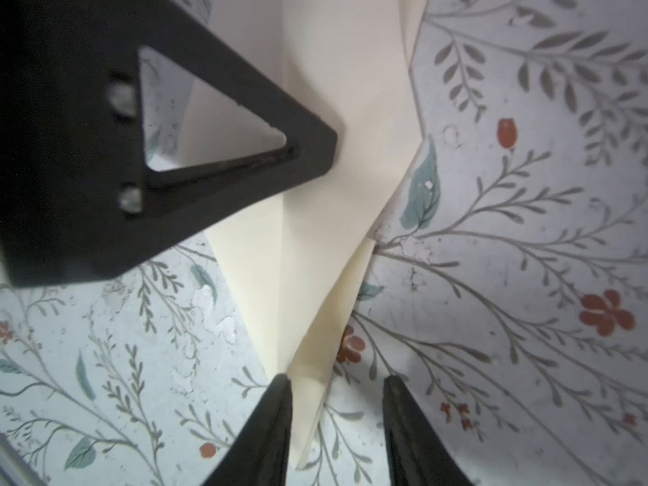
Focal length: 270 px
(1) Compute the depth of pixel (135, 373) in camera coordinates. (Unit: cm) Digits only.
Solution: 15.5
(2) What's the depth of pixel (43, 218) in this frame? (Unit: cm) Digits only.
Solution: 5.6
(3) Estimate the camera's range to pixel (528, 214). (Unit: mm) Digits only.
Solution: 87
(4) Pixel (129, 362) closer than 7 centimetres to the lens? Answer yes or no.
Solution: No.
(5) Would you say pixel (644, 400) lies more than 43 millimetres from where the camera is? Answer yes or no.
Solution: Yes.
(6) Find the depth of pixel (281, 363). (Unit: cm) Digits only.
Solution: 12.2
